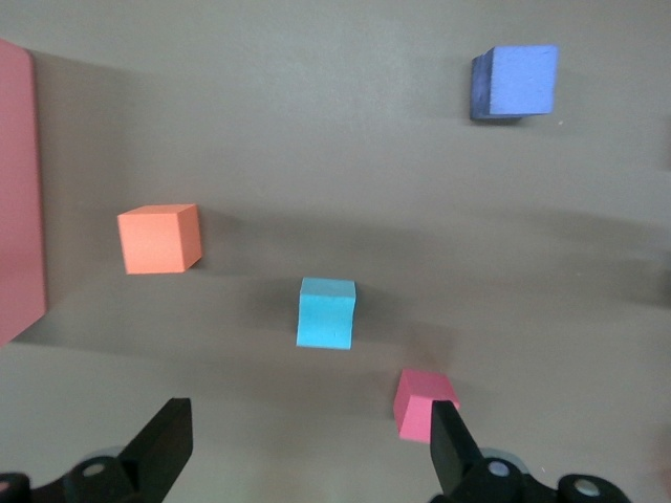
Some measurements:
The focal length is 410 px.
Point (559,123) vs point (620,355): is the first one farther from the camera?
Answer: No
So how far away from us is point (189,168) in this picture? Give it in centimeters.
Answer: Approx. 44.9 centimeters
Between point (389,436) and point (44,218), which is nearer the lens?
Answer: Point (44,218)
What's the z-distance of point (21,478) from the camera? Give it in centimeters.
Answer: Approx. 9.9 centimeters
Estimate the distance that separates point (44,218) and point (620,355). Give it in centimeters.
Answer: Approx. 72.2 centimeters
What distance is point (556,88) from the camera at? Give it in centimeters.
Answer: Approx. 43.1 centimeters
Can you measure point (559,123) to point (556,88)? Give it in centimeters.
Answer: Approx. 3.6 centimeters
